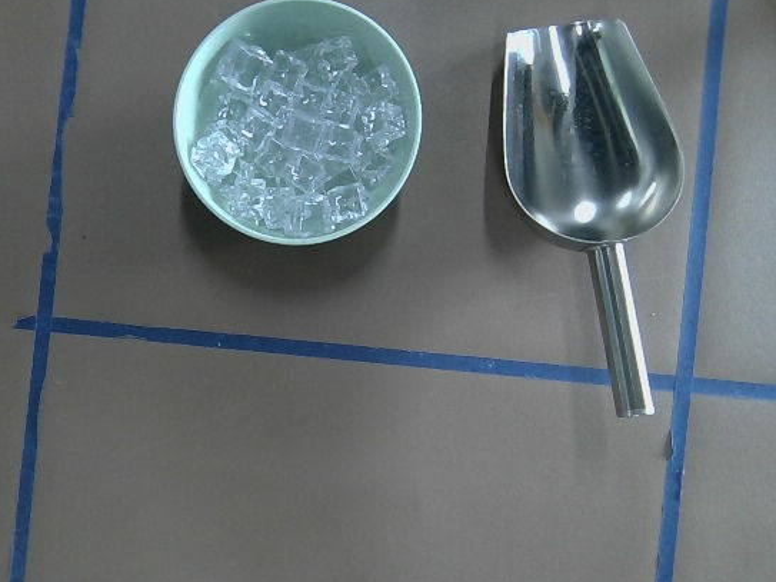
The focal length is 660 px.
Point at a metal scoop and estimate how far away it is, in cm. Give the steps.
Location: (593, 159)
Opposite edges: (548, 234), (681, 187)
Apparent size = √((681 - 548)² + (234 - 187)²) = 141 px
Real size ≈ 7.8 cm
Depth = focal length × real size / apparent size = 660 × 7.8 / 141 = 36.5 cm
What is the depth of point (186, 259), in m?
0.419
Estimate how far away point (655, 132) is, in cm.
37.7
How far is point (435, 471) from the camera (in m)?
0.412
